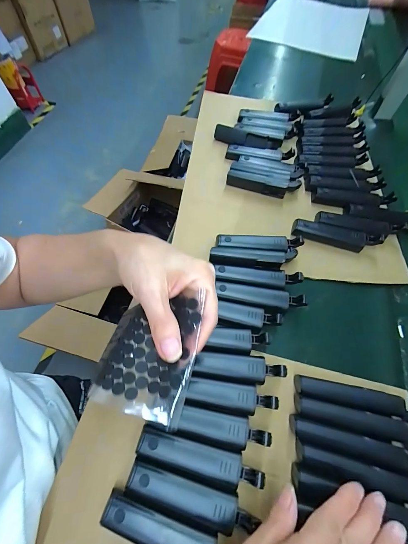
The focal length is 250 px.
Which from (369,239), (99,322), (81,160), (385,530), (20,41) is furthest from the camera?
(20,41)

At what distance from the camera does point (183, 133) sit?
1087 mm

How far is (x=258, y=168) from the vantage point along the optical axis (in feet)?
1.577

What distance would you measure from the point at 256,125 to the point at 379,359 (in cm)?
51.1

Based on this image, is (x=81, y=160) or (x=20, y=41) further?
(x=20, y=41)

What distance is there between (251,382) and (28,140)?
183.9 cm

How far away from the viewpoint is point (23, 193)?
56.70 inches

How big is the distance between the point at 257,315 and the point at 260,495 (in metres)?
0.194

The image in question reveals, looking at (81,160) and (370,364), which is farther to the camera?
(81,160)

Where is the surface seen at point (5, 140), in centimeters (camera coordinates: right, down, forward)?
(-113.7, -75.1, 140.6)

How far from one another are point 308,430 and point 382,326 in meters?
0.192

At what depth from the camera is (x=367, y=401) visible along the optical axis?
288 millimetres

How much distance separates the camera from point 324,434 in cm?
27.6

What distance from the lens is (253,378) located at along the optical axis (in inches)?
12.14

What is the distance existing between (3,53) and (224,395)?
2.120 m

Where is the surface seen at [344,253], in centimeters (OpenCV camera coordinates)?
(23.3, -3.1, 41.4)

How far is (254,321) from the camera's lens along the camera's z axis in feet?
1.131

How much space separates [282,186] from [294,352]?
0.947ft

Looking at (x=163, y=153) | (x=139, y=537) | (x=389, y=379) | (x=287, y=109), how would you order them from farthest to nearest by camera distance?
(x=163, y=153), (x=287, y=109), (x=389, y=379), (x=139, y=537)

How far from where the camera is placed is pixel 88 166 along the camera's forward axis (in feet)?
4.895

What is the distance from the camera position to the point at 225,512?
9.77 inches

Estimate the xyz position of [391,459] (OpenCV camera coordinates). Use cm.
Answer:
(19.4, 19.4, 26.0)

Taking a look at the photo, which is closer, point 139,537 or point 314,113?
point 139,537
